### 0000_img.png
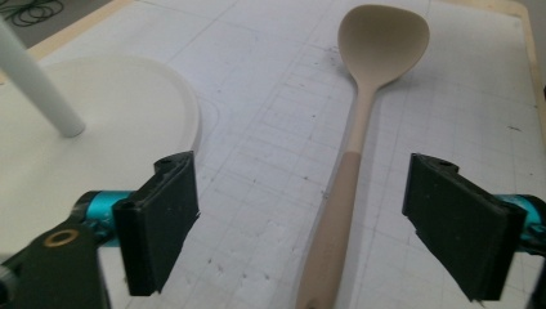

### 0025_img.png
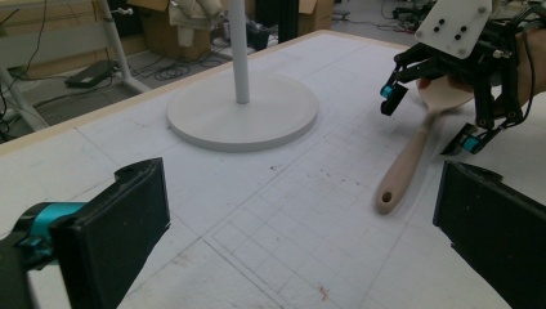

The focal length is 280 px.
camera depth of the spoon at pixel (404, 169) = 28 cm.
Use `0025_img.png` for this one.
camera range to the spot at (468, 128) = 29 cm.
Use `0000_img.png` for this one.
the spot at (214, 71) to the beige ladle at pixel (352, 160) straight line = 18 cm.
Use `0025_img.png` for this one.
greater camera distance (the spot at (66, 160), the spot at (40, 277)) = The spot at (66, 160).
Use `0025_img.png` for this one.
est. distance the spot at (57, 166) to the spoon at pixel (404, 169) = 37 cm.
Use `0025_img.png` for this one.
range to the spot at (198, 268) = 21 cm.
